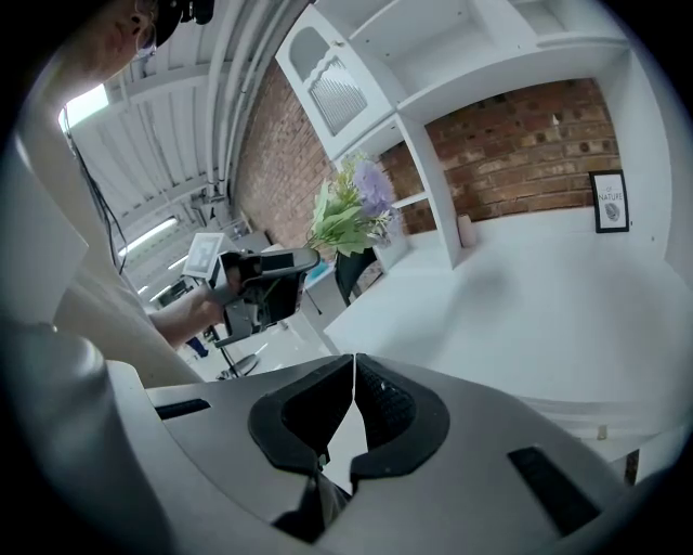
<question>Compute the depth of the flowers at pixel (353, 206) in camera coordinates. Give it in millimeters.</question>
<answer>It's roughly 202 mm from the lens.</answer>
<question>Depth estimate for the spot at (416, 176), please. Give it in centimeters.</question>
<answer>I'd say 65.6 cm.</answer>
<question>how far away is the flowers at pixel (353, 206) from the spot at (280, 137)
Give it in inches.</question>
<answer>Best guess: 57.6 in.</answer>
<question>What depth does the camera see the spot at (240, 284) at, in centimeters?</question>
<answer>It's 18.7 cm away.</answer>
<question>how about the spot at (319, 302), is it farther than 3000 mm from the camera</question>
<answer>No.</answer>
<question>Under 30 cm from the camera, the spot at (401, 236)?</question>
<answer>No.</answer>
